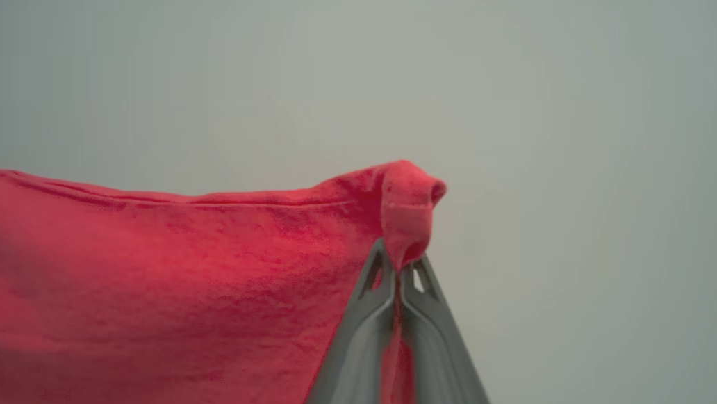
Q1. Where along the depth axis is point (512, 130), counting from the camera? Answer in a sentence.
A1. The camera sees point (512, 130) at a depth of 14.8 in.

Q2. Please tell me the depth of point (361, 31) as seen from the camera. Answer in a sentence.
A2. From where the picture was taken, point (361, 31) is about 16.1 in away.

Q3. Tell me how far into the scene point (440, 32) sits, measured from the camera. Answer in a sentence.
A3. The distance from the camera to point (440, 32) is 15.5 in.

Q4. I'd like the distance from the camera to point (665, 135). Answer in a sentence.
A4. In camera coordinates, point (665, 135) has a depth of 13.4 in.

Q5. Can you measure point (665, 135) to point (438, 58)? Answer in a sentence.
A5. In the real scene, point (665, 135) and point (438, 58) are separated by 10.3 in, point to point.

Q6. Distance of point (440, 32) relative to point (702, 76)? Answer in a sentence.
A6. Point (440, 32) lies at a distance from point (702, 76) of about 11.4 in.

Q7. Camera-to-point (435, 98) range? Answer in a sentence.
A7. The distance between the lens and point (435, 98) is 15.5 in.

